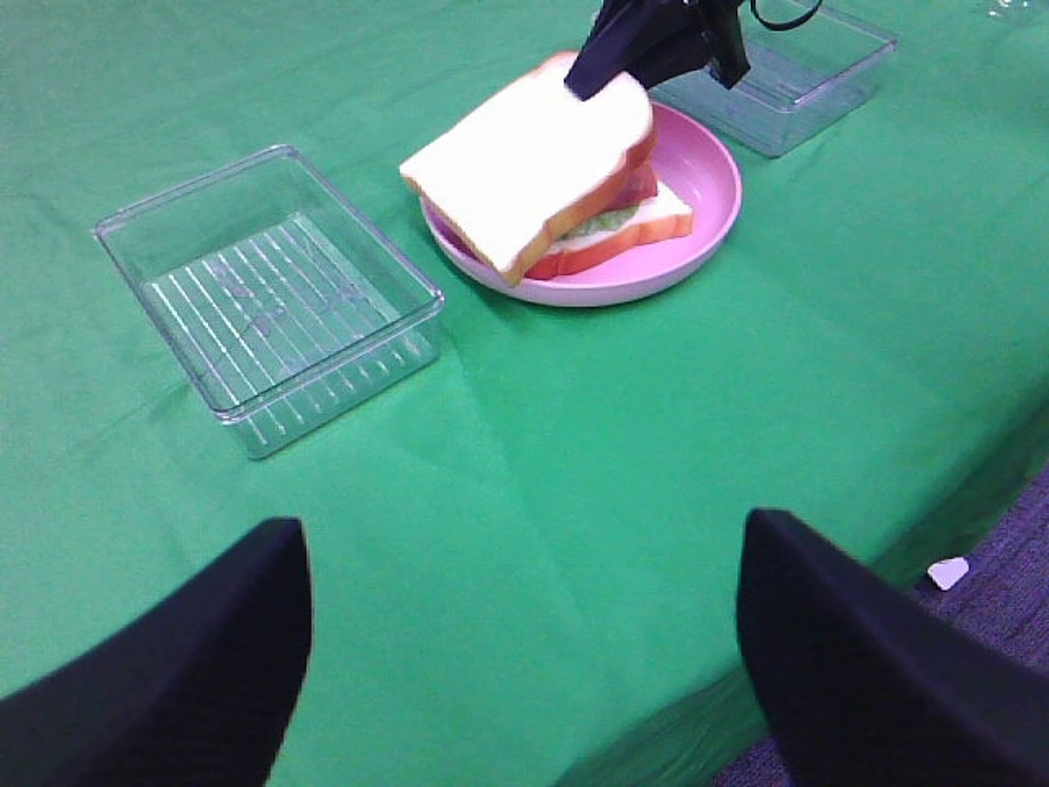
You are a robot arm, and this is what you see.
Prompt: Suppose you trimmed away the left half of the picture. Would most of the round pink plate @ x=694, y=163 remain?
A. yes
B. no
Response: A.

Prompt: To centre the round pink plate @ x=694, y=163 by extending the frame, which side should I extend, left or right?
A. right
B. left
Response: A.

